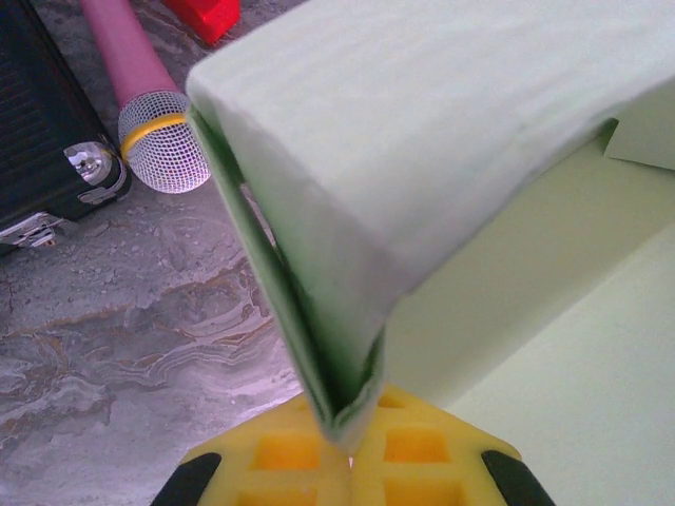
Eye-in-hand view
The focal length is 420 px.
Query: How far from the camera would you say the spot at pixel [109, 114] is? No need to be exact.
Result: Maybe 10 inches.
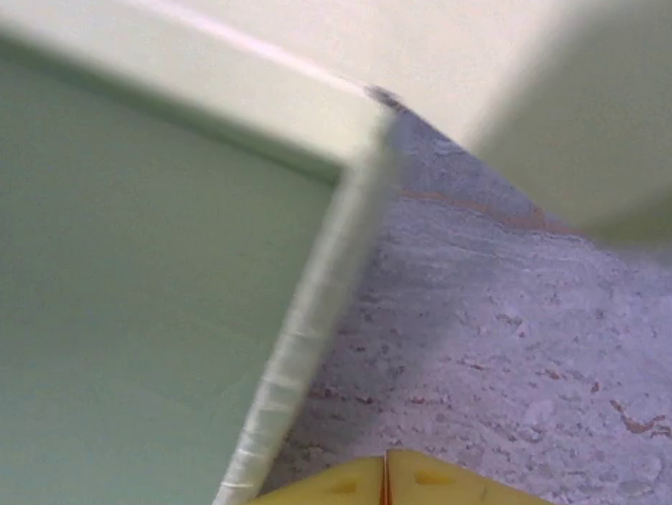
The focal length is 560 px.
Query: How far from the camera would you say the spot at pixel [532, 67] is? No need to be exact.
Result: Maybe 4 inches.
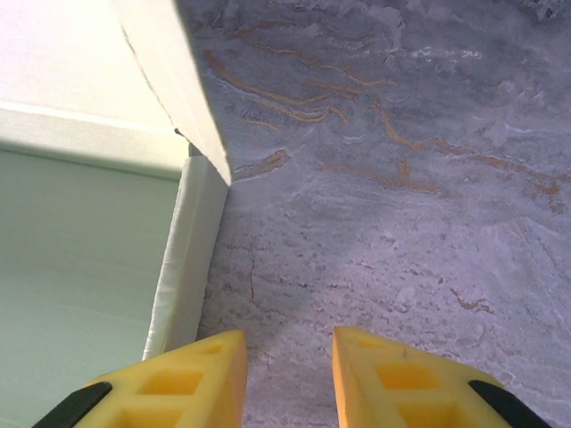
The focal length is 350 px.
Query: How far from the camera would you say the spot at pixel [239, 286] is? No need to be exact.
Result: Maybe 5 inches.
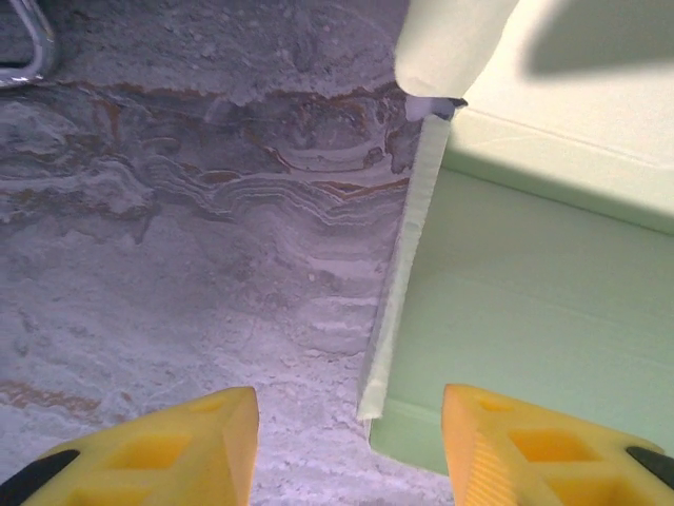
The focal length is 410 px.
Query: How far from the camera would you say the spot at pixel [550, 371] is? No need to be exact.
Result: Maybe 7 inches.
